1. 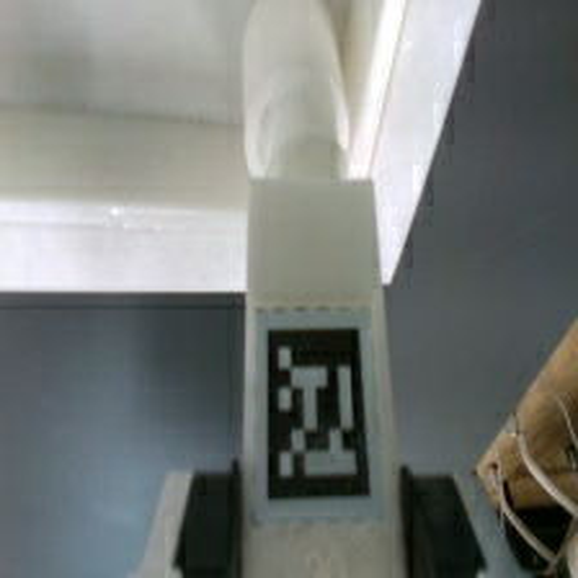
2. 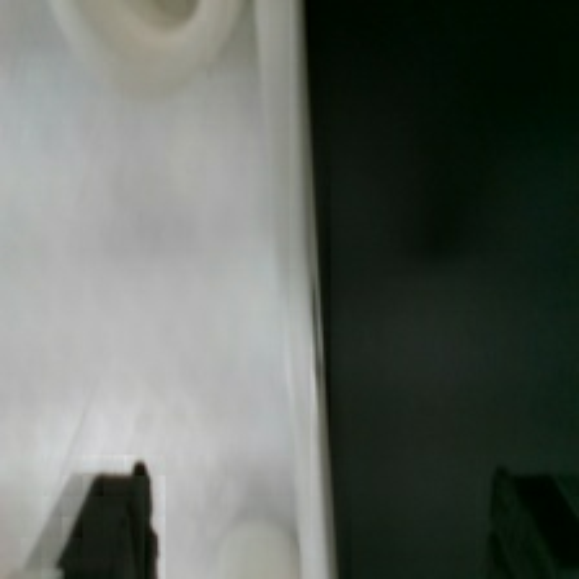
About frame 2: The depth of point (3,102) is 0.104 m.
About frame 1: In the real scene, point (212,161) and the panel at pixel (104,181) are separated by 0.036 m, point to point.
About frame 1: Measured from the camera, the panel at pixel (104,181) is 0.138 m away.
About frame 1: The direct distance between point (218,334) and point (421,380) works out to 0.135 m.
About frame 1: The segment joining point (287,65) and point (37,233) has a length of 0.096 m.
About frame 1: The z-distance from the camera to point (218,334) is 0.220 m.
